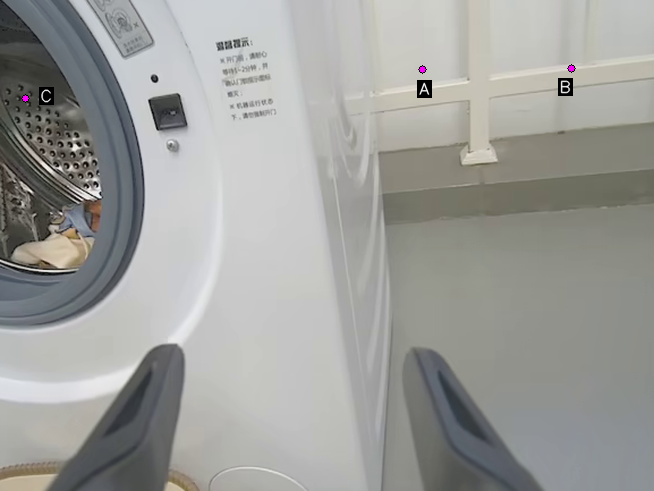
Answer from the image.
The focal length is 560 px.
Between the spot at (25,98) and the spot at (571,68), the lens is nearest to the spot at (25,98).
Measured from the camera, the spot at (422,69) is 107.3 cm away.
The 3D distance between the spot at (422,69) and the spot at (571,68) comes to 26.5 cm.
